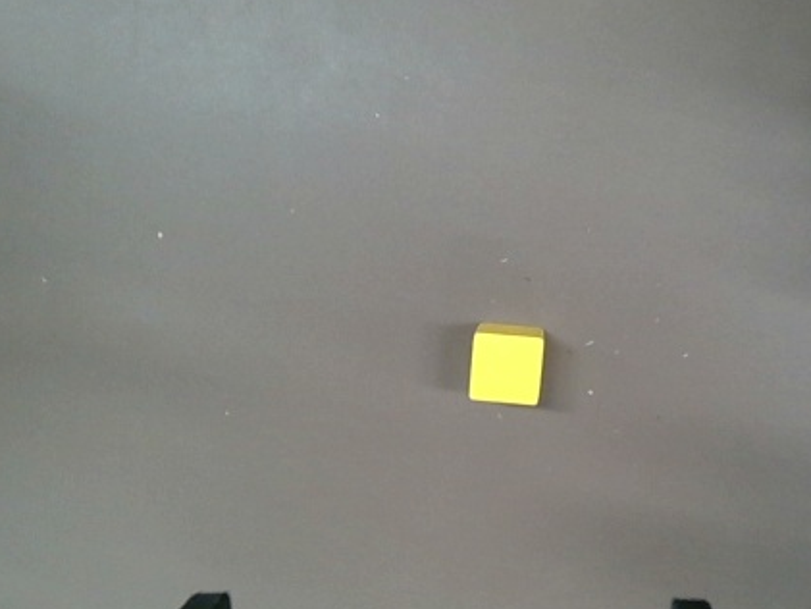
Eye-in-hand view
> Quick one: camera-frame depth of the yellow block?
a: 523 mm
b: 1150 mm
a: 523 mm
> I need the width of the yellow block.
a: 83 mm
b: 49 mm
b: 49 mm
